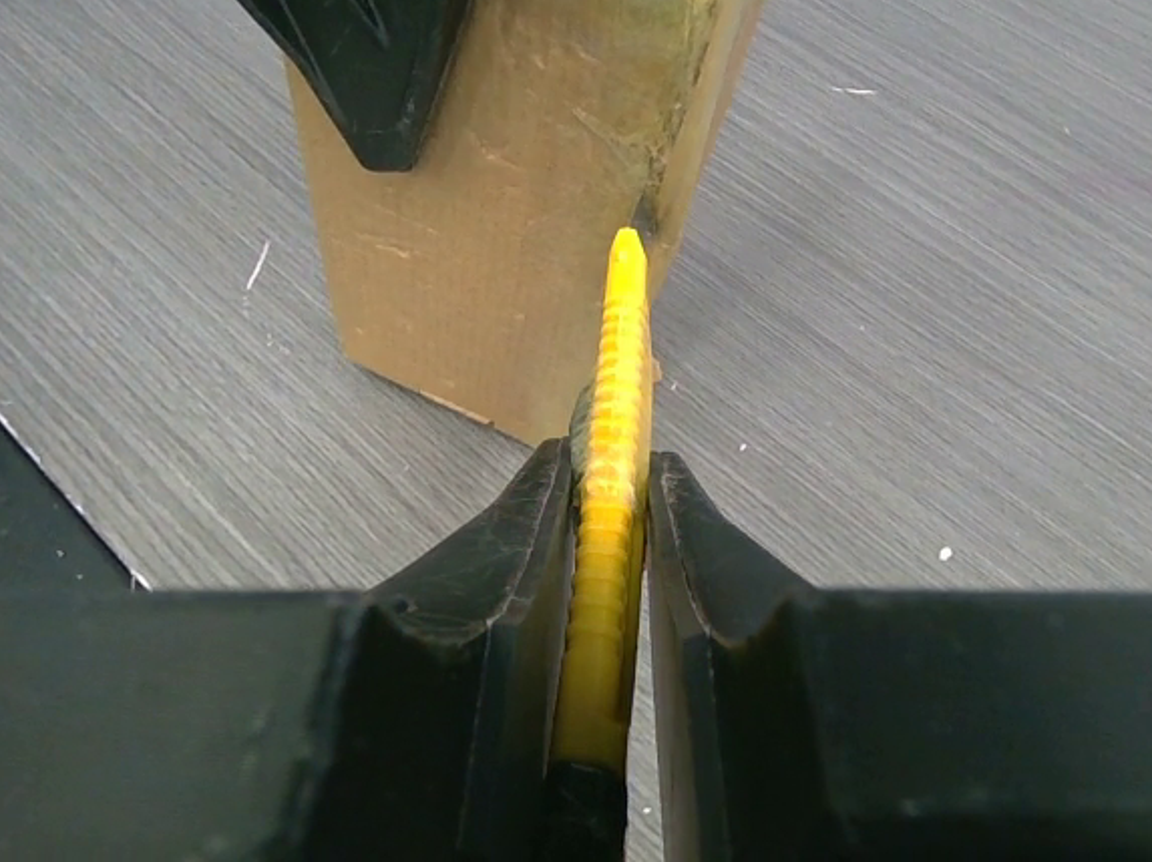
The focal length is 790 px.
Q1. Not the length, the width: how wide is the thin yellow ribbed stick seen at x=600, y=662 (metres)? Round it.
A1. 0.01 meters

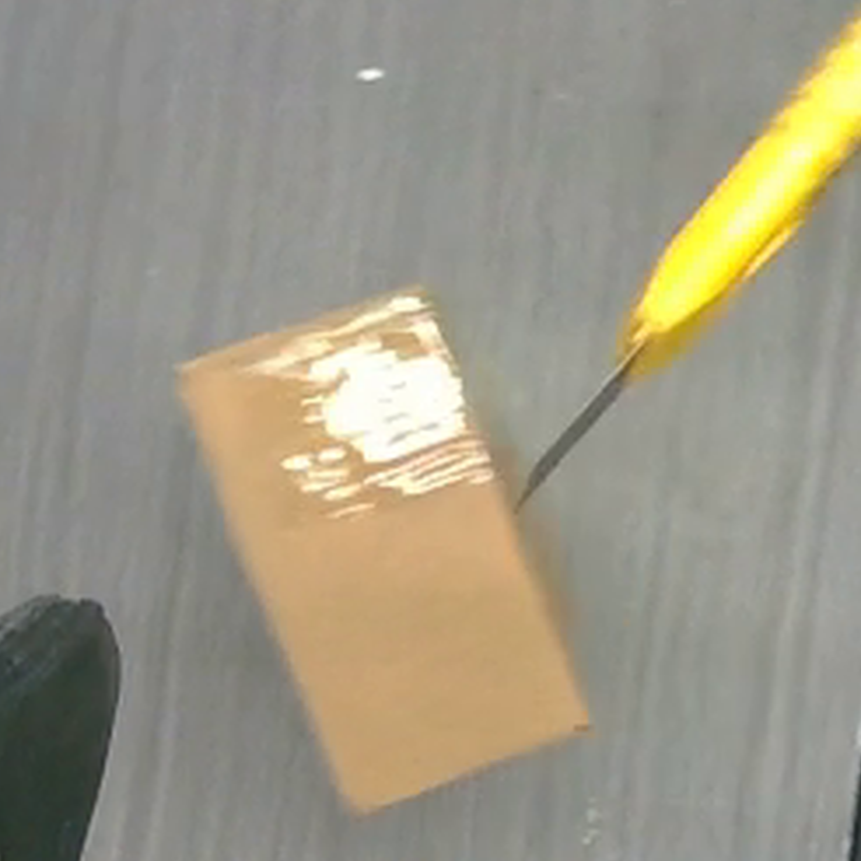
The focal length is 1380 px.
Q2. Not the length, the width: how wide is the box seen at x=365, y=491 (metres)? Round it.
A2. 0.05 meters

